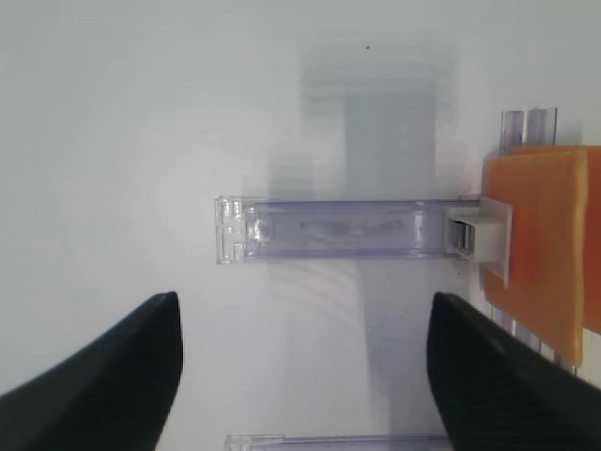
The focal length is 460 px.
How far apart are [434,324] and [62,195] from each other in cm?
23.1

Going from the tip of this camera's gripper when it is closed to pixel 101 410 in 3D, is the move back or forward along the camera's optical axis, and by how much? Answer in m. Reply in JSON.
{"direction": "back", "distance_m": 0.044}

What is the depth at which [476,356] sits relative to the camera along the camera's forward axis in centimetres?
9.1

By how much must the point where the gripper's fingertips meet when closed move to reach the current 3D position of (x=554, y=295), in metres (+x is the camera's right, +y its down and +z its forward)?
(0.102, 0.009, 0.068)

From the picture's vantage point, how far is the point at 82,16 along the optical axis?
253mm

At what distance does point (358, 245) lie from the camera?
271 millimetres

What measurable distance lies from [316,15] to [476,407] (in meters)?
0.22

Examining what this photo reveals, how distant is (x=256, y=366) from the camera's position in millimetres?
282

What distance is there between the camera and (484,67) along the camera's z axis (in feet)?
0.84

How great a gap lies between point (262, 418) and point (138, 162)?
172 mm

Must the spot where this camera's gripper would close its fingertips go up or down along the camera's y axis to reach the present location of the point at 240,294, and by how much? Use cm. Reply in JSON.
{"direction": "down", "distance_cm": 2.6}

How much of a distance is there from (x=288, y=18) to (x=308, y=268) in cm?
14.2

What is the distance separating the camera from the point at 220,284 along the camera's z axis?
0.27 m

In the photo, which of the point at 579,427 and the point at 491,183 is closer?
the point at 579,427

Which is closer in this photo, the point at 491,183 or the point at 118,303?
the point at 491,183

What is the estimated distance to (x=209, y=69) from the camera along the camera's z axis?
0.26m

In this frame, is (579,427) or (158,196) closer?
(579,427)

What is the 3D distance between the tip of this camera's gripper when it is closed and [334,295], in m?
0.16

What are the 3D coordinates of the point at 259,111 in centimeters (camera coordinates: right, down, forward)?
(-2.4, -5.3, 26.0)

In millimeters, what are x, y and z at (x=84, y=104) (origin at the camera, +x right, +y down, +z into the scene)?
(-122, -56, 259)

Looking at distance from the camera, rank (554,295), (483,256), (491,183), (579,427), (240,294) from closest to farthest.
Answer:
(579,427) < (554,295) < (483,256) < (491,183) < (240,294)

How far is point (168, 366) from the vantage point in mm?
109

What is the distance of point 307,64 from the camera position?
10.11 inches

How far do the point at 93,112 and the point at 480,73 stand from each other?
217 millimetres

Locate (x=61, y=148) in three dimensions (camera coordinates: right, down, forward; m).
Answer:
(-0.136, -0.032, 0.263)

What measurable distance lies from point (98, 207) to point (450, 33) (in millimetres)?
221

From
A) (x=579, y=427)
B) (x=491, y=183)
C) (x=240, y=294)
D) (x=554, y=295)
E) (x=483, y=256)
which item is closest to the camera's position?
(x=579, y=427)
